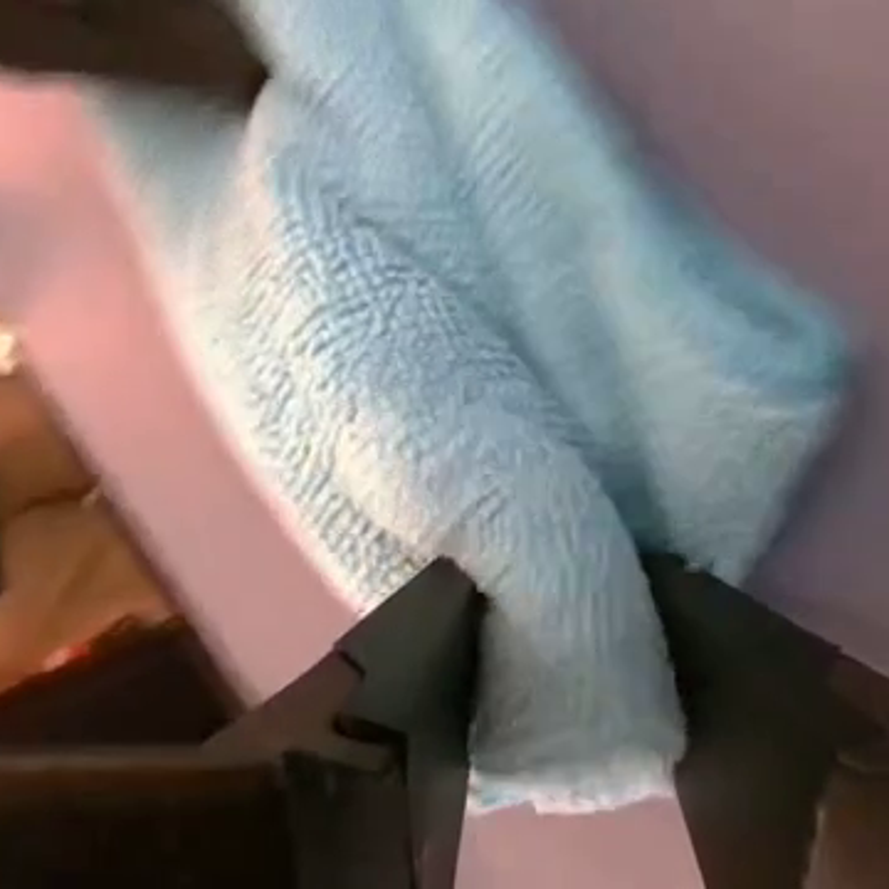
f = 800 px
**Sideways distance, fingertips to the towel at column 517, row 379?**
Left by 0.5 centimeters

